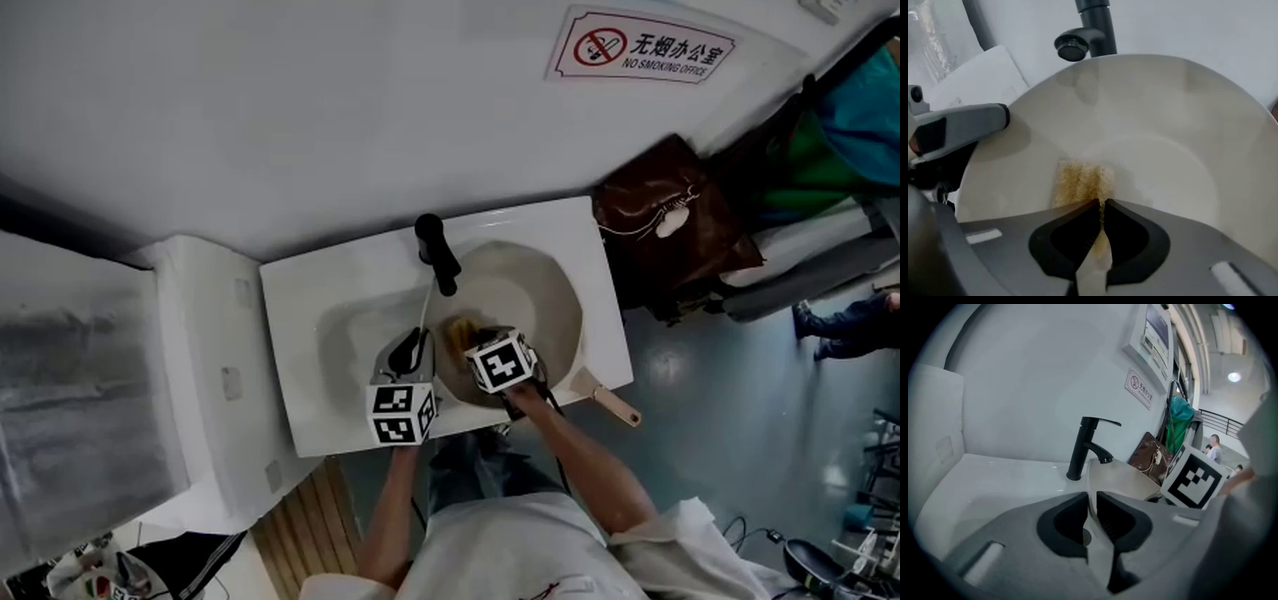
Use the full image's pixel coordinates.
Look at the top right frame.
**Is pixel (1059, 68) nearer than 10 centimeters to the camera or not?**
no

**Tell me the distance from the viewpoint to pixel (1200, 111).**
9.9 centimeters

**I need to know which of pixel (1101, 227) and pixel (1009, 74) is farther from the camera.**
pixel (1009, 74)

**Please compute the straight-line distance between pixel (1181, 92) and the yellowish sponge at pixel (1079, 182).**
15.9 centimeters

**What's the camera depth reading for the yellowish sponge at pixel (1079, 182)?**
11.8 centimeters

